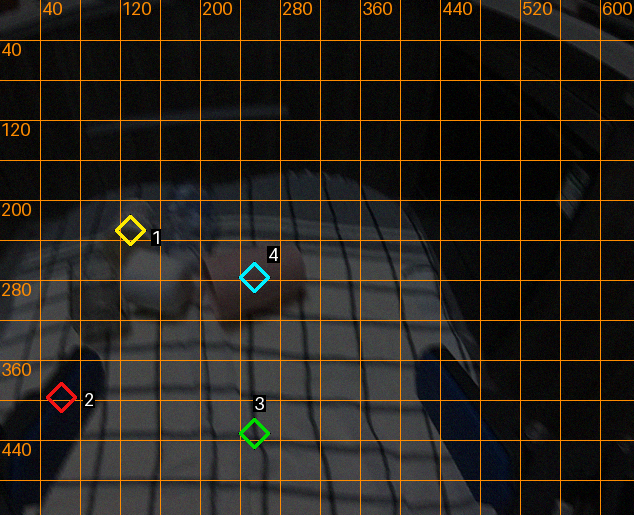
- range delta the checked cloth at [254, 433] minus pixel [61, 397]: 25.6 cm
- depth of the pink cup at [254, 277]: 40.1 cm
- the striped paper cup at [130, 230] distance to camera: 42.5 cm
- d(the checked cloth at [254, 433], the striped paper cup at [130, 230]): 28.2 cm
